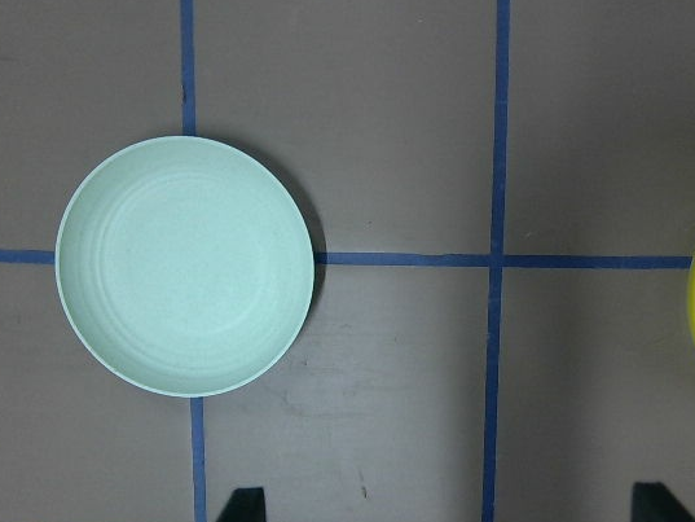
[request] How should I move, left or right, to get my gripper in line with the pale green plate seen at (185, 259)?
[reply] Left
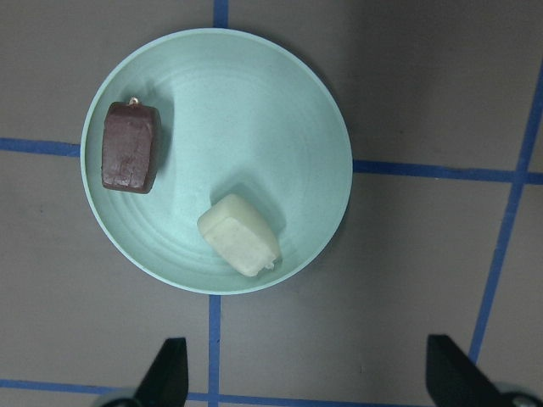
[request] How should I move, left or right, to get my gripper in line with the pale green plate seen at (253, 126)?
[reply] Left
